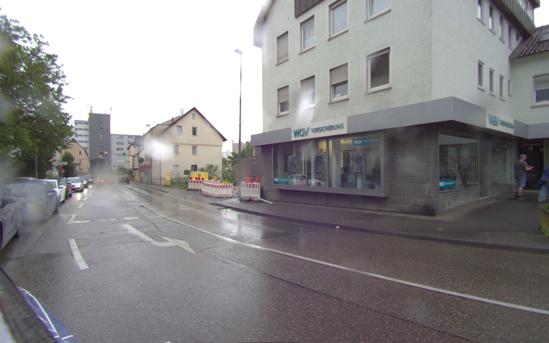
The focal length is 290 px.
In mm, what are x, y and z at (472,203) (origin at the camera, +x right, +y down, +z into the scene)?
(7622, 1214, 10741)

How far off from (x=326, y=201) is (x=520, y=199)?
780cm

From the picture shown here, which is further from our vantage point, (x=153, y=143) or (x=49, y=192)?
(x=153, y=143)

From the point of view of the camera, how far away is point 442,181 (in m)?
9.58

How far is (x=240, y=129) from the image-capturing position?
1995cm

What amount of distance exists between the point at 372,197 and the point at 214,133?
37.8 meters

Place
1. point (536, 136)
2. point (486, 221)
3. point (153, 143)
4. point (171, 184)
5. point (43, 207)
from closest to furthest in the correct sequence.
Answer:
point (486, 221), point (43, 207), point (536, 136), point (171, 184), point (153, 143)

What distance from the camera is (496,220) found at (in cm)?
812

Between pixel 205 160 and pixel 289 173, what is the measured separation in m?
31.2

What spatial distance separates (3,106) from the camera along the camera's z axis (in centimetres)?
2364

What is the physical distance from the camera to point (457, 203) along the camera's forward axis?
33.6 ft

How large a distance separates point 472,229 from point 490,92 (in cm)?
834

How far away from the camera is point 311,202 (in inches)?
534

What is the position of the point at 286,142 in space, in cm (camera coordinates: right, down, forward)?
(80, -137, 1448)

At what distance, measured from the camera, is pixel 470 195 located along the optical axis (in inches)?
430

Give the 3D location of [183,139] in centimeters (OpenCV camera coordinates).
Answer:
(-1321, -451, 4318)

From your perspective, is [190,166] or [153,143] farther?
[153,143]

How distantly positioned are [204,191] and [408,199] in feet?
61.5

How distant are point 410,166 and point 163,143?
38.1 metres

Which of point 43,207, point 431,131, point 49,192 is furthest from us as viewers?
point 49,192

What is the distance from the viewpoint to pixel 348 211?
11257 mm

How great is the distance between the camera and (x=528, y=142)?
1438 centimetres

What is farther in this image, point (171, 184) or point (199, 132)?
point (199, 132)
